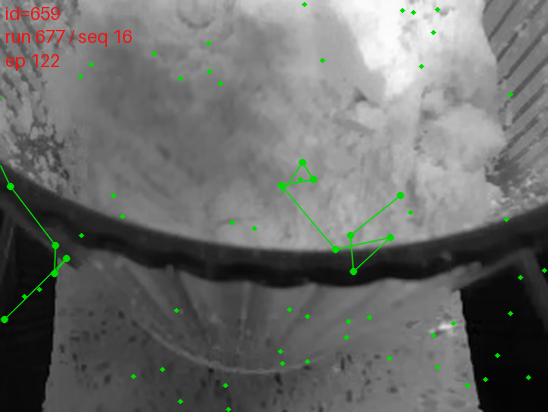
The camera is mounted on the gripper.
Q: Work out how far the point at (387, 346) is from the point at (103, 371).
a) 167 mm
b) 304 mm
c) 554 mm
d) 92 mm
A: d)
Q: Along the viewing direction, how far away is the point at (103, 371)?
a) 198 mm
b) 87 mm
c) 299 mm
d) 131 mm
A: a)
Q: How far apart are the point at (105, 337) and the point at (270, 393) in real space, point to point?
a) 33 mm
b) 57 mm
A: b)
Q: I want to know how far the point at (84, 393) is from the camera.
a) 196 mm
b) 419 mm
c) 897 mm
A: a)
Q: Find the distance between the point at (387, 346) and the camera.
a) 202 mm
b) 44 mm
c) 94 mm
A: a)
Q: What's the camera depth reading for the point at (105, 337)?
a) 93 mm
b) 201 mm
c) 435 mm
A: b)
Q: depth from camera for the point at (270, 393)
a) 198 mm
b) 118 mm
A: a)
